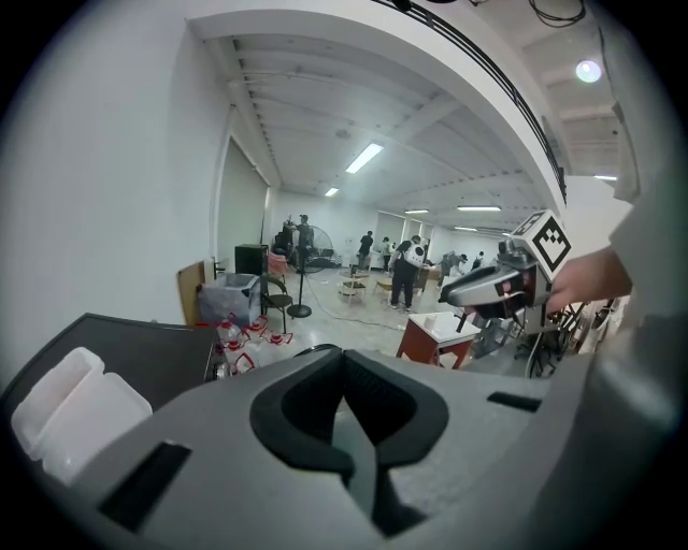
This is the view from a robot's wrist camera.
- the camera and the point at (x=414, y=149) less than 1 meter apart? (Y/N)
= N
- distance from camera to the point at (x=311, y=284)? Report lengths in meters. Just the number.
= 4.22
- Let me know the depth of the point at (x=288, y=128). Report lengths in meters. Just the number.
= 2.02
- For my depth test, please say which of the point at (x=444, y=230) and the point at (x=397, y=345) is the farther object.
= point at (x=444, y=230)
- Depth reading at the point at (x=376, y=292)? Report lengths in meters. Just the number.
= 4.26
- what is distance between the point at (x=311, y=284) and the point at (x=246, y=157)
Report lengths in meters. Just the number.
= 3.21
